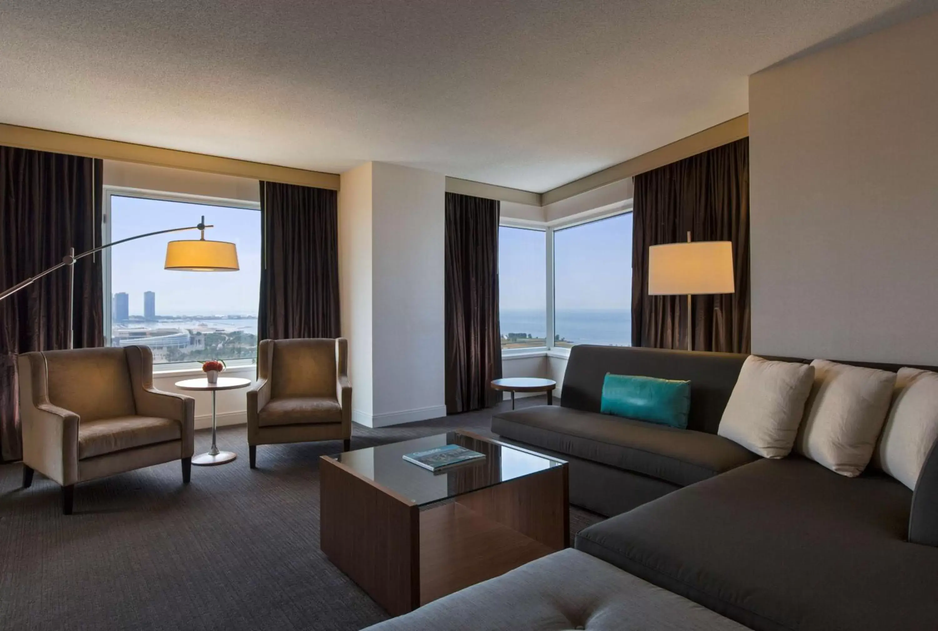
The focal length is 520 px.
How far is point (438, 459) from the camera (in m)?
2.490
